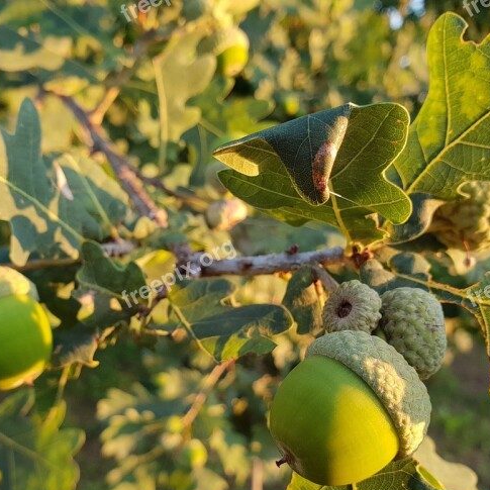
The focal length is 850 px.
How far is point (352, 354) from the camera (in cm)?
12.1
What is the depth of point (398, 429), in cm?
12.1
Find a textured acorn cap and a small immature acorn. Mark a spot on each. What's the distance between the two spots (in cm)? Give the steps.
Textured acorn cap: pixel (383, 380), depth ≈ 12.0 cm
Small immature acorn: pixel (348, 409), depth ≈ 11.7 cm
Offset across the image ≈ 0.7 cm
Depth offset = 12.0 - 11.7 = 0.3 cm
Distance = √(offset across the image² + depth offset²) = √(0.7² + 0.3²) = 0.8 cm
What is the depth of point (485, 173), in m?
0.140
